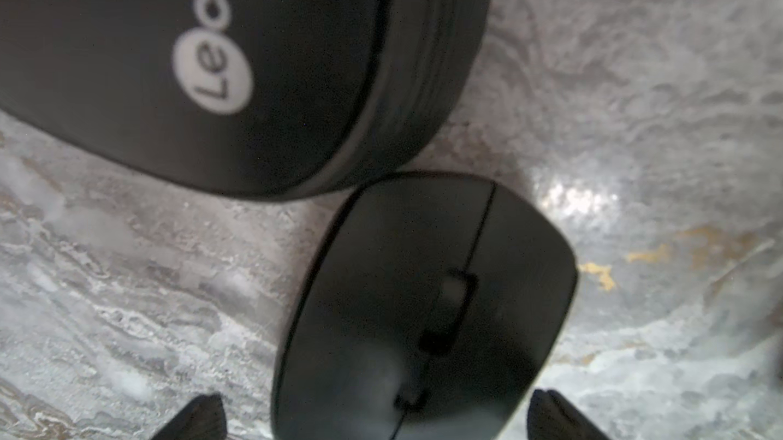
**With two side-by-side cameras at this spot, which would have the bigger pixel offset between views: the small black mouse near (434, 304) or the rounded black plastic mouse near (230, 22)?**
the rounded black plastic mouse

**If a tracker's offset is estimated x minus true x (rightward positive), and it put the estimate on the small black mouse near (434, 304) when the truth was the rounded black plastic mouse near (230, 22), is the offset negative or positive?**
positive

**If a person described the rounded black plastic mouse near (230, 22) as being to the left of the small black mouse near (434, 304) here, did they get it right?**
yes

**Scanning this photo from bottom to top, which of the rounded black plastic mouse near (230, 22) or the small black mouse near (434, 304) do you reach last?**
the rounded black plastic mouse

